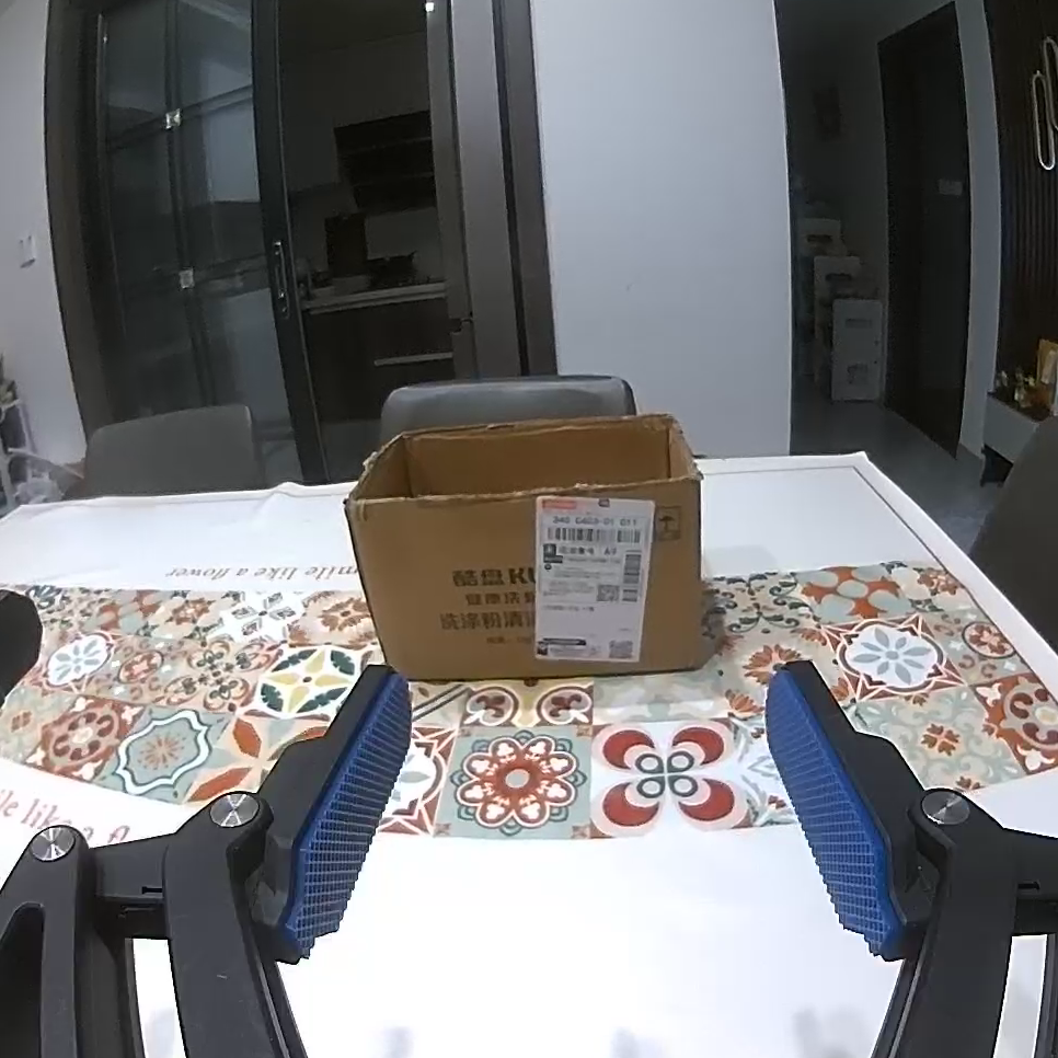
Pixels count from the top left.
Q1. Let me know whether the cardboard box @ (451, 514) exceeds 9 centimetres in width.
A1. yes

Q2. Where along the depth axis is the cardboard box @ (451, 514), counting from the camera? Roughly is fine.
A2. 42 centimetres

